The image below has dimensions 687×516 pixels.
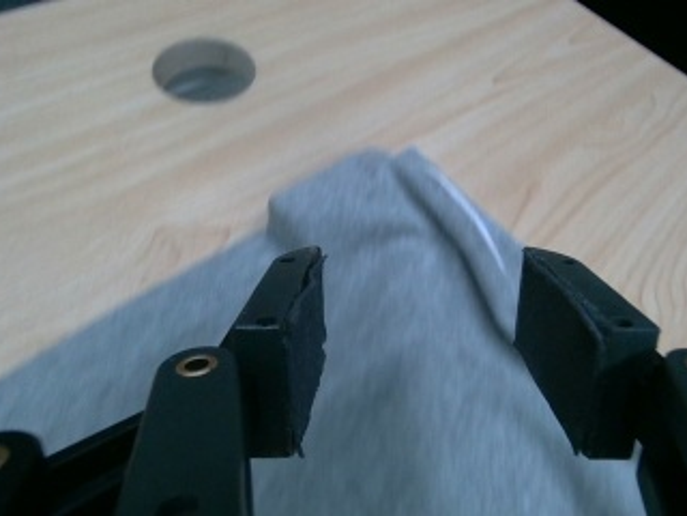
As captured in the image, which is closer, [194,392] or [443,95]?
[194,392]

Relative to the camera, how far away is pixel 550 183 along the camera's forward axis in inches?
8.77

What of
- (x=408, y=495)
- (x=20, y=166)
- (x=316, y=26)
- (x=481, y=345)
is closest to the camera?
(x=408, y=495)

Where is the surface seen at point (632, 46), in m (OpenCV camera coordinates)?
(0.190, -0.139, 0.292)

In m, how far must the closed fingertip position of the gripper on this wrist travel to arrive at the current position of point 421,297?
0.073

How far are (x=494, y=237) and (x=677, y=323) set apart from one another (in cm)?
8.7

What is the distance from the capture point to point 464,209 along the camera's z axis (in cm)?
20.0

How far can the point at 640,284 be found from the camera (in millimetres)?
197

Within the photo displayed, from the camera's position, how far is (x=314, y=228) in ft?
0.628

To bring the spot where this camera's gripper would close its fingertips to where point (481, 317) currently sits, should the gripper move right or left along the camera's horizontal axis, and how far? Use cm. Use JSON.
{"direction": "right", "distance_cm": 3.7}

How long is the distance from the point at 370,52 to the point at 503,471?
220 millimetres

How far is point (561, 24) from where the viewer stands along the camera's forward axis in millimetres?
296

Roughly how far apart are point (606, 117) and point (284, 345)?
10.10 inches

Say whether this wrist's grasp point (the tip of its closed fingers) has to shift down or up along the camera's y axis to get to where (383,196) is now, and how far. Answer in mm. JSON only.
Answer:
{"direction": "up", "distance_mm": 34}

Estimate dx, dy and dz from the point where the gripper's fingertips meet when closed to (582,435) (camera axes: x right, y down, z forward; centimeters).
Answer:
(2.1, 2.1, -4.0)

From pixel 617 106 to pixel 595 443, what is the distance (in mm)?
251

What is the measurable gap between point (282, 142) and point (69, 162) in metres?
0.089

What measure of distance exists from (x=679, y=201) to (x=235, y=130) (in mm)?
224

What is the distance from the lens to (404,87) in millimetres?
249

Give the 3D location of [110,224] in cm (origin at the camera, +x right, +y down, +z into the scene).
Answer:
(-9.1, -1.3, 19.0)

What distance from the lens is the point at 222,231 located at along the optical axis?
0.193 metres

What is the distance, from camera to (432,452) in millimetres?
153

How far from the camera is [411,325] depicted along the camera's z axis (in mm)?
177

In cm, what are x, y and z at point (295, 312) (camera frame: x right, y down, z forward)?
(-0.8, 0.9, 7.9)

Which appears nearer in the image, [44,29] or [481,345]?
[481,345]

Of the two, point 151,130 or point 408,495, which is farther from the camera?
point 151,130

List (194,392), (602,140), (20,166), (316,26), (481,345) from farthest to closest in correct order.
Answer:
(316,26)
(602,140)
(20,166)
(481,345)
(194,392)
